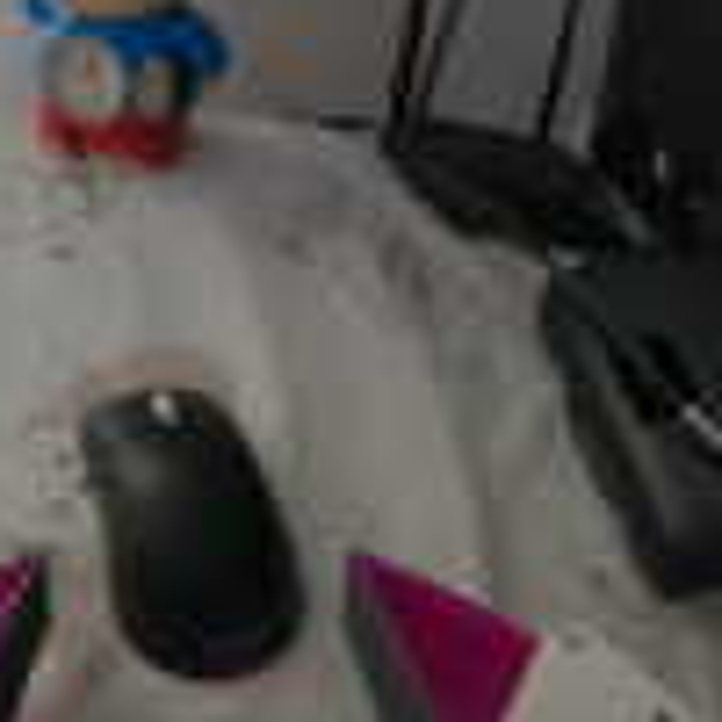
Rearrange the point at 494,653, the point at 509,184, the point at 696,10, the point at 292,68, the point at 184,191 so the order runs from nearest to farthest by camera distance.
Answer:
the point at 494,653, the point at 696,10, the point at 184,191, the point at 509,184, the point at 292,68

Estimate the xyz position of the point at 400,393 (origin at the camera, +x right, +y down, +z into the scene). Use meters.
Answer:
(0.021, 0.017, 0.326)

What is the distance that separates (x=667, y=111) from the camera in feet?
1.23

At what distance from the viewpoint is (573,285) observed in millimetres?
354

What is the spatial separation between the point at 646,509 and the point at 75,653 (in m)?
0.26

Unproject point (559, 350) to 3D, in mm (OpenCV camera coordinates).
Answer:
(120, -5, 366)

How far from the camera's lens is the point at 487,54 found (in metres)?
0.70

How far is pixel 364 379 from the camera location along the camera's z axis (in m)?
0.33

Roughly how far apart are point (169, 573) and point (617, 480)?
22.5 centimetres

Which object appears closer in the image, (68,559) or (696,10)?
(68,559)

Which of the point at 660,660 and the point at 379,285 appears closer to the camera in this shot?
the point at 660,660

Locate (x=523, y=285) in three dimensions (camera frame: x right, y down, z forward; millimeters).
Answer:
(120, -52, 447)

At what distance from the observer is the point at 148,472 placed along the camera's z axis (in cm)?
21.5

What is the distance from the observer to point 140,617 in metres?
0.19

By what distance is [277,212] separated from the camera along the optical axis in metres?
0.42

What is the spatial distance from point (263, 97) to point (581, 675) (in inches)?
29.67

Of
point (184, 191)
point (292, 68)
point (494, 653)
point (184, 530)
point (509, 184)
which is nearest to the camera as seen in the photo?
point (494, 653)

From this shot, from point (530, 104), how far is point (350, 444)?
0.64 m

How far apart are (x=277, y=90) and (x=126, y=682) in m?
0.70

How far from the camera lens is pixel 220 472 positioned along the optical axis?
219mm

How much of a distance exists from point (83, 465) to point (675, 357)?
0.29m

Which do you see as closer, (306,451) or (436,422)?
(306,451)

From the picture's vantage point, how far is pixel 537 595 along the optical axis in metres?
0.26
